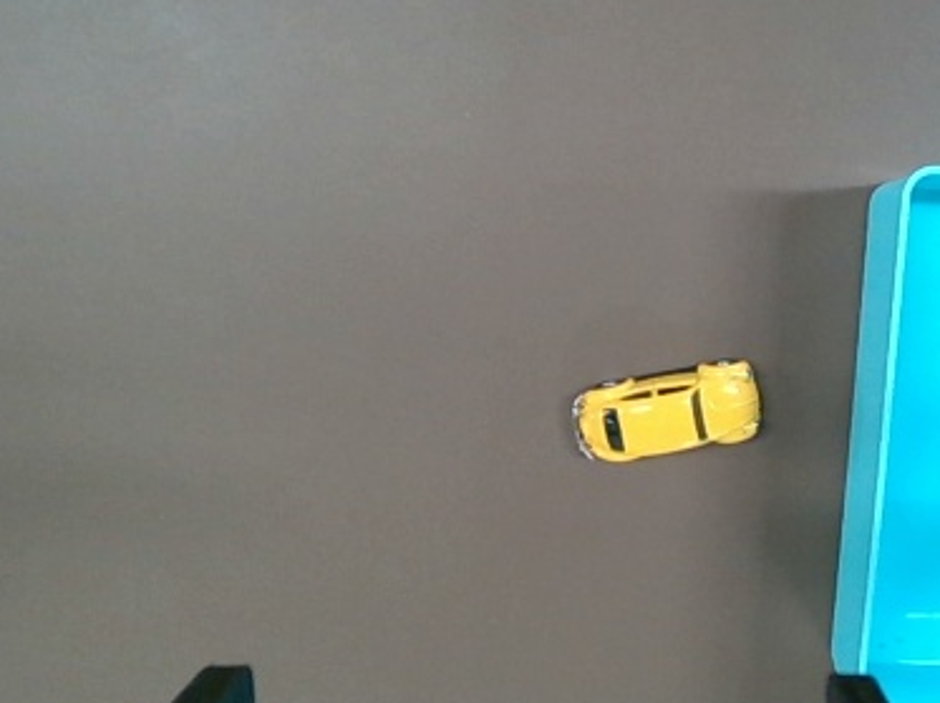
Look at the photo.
Query: Edge to edge, how wide is the yellow beetle car at (694, 406)? [centimeters] Leave out the unit.
Result: 4.6
Query: How long is the yellow beetle car at (694, 406) physically? [centimeters] Leave out the unit.
Result: 10.6
Query: how far away is the yellow beetle car at (694, 406) from the camera in this shot
[centimeters] Leave out the unit.
Result: 55.5
